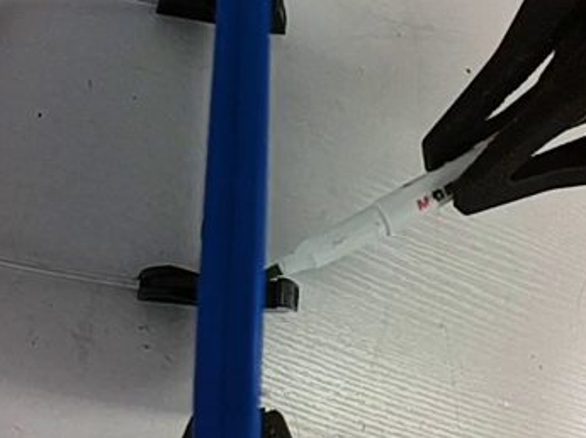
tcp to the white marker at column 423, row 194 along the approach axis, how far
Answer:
6.3 cm
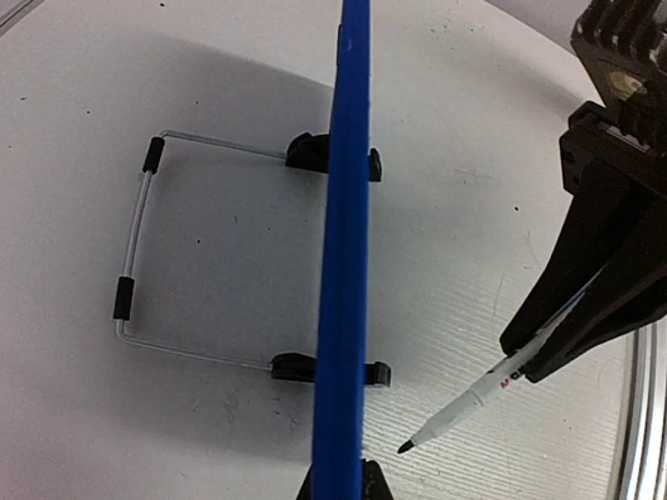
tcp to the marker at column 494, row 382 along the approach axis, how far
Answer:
5.2 cm
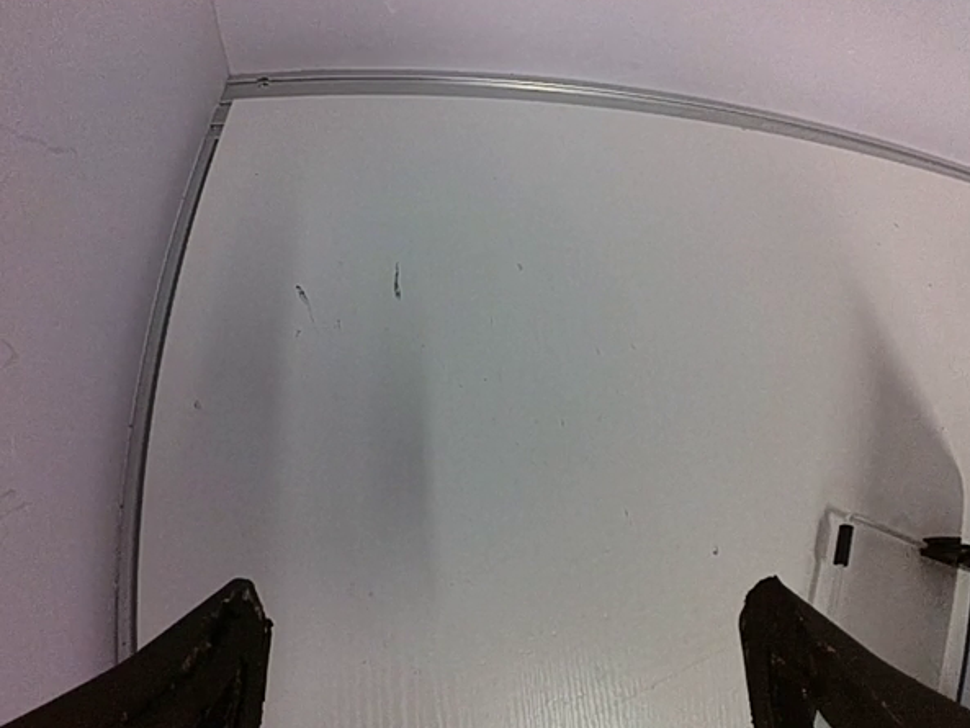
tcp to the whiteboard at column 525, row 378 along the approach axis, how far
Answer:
23.4 cm
